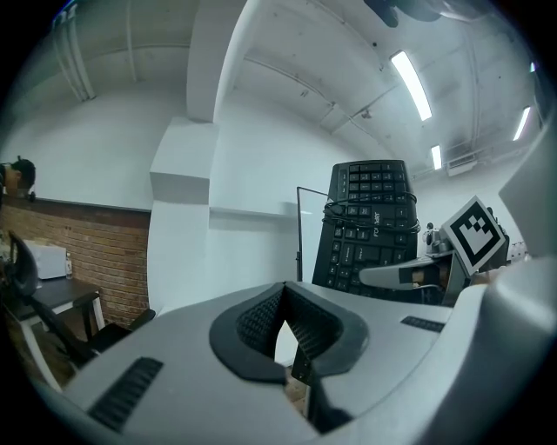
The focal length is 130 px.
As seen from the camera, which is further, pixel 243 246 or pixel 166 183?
pixel 243 246

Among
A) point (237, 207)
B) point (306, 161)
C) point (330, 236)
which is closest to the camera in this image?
point (330, 236)

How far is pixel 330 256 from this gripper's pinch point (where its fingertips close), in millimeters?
127

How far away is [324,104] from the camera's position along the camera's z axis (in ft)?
4.933

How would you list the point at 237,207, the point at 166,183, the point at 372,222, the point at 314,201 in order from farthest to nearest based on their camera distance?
the point at 314,201 > the point at 237,207 > the point at 166,183 > the point at 372,222

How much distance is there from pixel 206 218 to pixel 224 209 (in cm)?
17.3

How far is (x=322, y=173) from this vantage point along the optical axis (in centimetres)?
166.1

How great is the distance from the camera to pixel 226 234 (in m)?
1.127

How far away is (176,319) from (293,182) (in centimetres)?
143.2

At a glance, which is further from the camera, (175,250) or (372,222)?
(175,250)

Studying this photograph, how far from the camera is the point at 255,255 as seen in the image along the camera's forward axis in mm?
1204

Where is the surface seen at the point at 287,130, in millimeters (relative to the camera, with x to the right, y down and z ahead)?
(94, -1177, 1530)

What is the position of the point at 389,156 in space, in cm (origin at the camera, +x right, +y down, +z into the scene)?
(259.3, -153.0, 240.8)

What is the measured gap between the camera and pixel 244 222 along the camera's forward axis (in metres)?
1.216

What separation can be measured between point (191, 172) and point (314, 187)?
127.3 cm

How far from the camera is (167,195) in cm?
76.8

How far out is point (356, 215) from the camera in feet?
0.667

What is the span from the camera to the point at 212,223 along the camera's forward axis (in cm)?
108.9

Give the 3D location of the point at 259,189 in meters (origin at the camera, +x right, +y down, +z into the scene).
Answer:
(-0.190, -0.278, 1.180)

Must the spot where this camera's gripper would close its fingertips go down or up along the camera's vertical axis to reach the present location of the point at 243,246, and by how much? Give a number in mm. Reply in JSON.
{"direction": "down", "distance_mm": 191}

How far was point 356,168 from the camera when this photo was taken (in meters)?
0.229

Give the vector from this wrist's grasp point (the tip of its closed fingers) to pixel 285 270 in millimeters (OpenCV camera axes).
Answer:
(49, 474, 1197)

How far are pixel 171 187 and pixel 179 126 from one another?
0.519 metres

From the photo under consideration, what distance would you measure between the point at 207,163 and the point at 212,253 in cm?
72.7

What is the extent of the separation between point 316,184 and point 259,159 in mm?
737

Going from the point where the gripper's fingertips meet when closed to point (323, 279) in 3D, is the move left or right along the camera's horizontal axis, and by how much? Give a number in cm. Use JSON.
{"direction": "right", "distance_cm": 6.5}

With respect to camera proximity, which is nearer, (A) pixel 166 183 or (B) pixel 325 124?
(A) pixel 166 183
